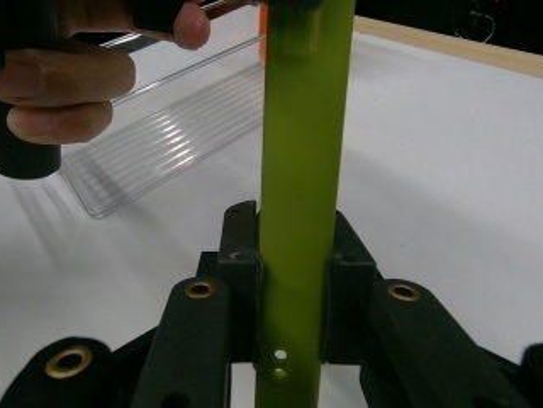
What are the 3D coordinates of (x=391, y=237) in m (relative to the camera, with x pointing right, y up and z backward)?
(0.071, -0.020, -0.228)

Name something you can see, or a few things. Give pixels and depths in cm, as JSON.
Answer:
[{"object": "case", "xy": [182, 130], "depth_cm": 32.7}]

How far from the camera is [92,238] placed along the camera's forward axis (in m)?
0.243

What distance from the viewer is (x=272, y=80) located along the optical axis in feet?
0.218

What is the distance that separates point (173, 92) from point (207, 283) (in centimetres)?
34.7

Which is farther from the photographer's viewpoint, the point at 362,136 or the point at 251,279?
the point at 362,136

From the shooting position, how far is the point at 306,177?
2.80 inches

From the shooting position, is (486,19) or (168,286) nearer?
(168,286)

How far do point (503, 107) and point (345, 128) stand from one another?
0.426ft

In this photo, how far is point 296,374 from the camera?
82 millimetres

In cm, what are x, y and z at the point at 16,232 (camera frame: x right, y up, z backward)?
(-18.5, -2.0, -25.3)

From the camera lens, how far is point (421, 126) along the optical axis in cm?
30.5

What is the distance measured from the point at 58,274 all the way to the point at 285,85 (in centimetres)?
21.9

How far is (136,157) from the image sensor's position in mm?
302

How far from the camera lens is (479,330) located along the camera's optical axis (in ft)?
0.604

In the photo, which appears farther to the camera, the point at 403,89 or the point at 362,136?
the point at 403,89

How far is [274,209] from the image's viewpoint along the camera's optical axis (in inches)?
2.88

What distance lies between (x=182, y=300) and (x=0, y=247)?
0.249m
